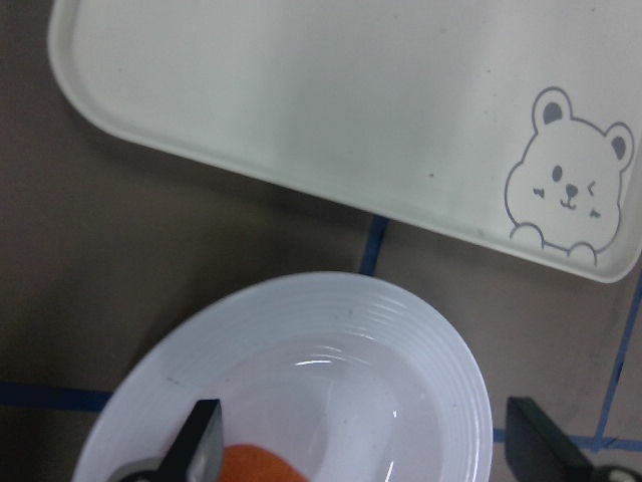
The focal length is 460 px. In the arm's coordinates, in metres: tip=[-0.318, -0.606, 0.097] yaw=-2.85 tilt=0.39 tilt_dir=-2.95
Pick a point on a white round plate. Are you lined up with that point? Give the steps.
White round plate: at (339, 374)
Spot straight below the gripper: (295, 343)
Offset right in the picture ≈ 0.029 m
Offset up in the picture ≈ -0.025 m
Picture right, in the arm's axes = (cos(yaw), sin(yaw)) = (cos(-2.85), sin(-2.85)) = (-0.958, -0.287)
Picture up, in the arm's axes = (-sin(yaw), cos(yaw)) = (0.287, -0.958)
Move = offset right × picture right + offset up × picture up = 0.029 × (-0.958, -0.287) + (-0.025) × (0.287, -0.958) = (-0.035, 0.016) m
New position = tip + move = (-0.318, -0.606) + (-0.035, 0.016) = (-0.353, -0.590) m
Length of the move = √((-0.035)² + 0.016²) = 0.038 m
Lined up (within 0.02 m)? 0.038 ≥ 0.02, so no
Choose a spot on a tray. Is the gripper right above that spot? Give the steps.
Tray: at (479, 123)
Spot straight below the gripper: (295, 343)
Offset right in the picture ≈ 0.124 m
Offset up in the picture ≈ 0.110 m
Picture right, in the arm's axes = (cos(yaw), sin(yaw)) = (cos(-2.85), sin(-2.85)) = (-0.958, -0.287)
Picture up, in the arm's axes = (-sin(yaw), cos(yaw)) = (0.287, -0.958)
Move = offset right × picture right + offset up × picture up = 0.124 × (-0.958, -0.287) + 0.110 × (0.287, -0.958) = (-0.087, -0.141) m
New position = tip + move = (-0.318, -0.606) + (-0.087, -0.141) = (-0.405, -0.747) m
Length of the move = √((-0.087)² + (-0.141)²) = 0.166 m
Lined up (within 0.02 m)? 0.166 ≥ 0.02, so no
